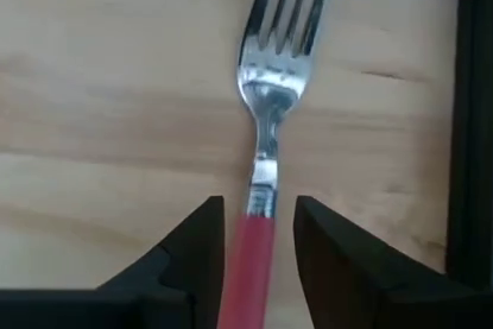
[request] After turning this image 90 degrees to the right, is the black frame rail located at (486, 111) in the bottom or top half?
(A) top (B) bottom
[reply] B
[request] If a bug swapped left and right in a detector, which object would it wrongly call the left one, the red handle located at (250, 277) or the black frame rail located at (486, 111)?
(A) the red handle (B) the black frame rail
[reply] B
